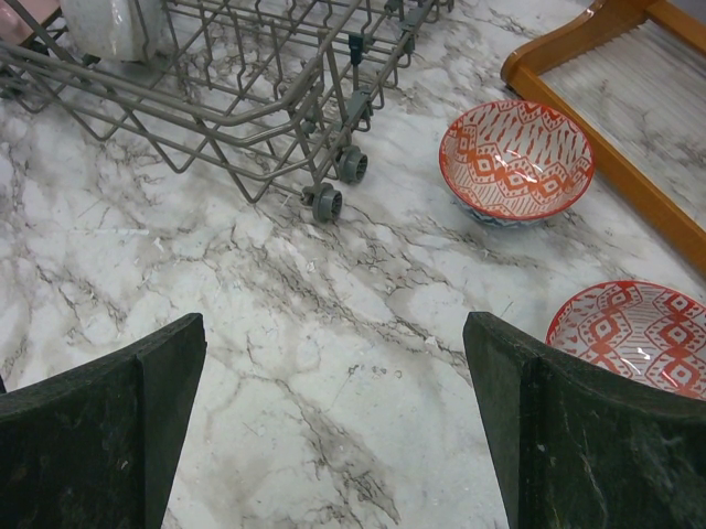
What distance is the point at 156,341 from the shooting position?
11.4 centimetres

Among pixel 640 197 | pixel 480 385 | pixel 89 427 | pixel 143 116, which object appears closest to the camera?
pixel 89 427

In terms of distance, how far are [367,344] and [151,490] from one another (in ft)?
0.83

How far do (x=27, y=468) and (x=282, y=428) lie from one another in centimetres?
28.2

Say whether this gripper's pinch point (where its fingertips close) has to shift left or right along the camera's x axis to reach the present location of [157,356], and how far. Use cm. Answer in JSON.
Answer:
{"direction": "left", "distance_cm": 4.4}

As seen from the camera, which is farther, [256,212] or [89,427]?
[256,212]

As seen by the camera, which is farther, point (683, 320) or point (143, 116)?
point (143, 116)

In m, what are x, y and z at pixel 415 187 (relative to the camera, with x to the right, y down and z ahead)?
(0.057, -0.074, 0.410)

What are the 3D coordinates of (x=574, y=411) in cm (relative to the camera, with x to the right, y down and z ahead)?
(4.0, 2.6, 7.8)

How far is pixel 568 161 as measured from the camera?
1.170ft

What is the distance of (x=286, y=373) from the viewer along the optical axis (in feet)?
1.15

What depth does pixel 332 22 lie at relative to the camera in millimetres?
525

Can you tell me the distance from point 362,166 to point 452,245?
0.11 meters

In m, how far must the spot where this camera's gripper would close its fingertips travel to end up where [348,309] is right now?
0.22

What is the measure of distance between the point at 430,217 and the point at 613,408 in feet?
1.10

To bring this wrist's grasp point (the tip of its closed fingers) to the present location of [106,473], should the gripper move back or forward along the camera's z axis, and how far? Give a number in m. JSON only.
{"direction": "back", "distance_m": 0.062}

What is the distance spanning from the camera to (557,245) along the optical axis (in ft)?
1.20

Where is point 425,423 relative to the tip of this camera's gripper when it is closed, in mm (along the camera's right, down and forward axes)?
(59, 98, 171)

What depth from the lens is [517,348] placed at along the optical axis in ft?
0.34

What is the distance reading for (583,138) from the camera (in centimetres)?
34.1

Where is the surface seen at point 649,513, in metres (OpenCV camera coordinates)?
(0.044, 0.037, 0.064)

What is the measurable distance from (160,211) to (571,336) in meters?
0.39

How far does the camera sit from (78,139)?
500mm

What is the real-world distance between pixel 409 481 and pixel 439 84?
38.4 cm

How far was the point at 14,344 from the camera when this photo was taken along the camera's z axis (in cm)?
39.5

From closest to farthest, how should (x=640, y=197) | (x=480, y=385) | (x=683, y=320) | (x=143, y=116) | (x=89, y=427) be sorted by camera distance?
(x=89, y=427) < (x=480, y=385) < (x=683, y=320) < (x=640, y=197) < (x=143, y=116)

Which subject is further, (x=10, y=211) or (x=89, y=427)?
(x=10, y=211)
